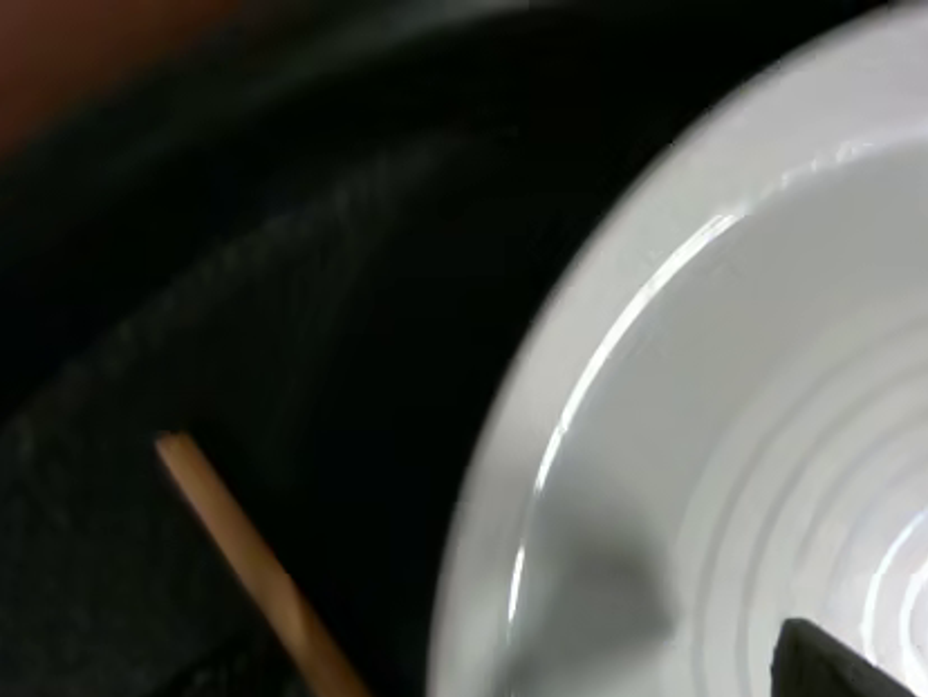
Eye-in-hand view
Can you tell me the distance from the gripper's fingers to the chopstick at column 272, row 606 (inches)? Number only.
1.4
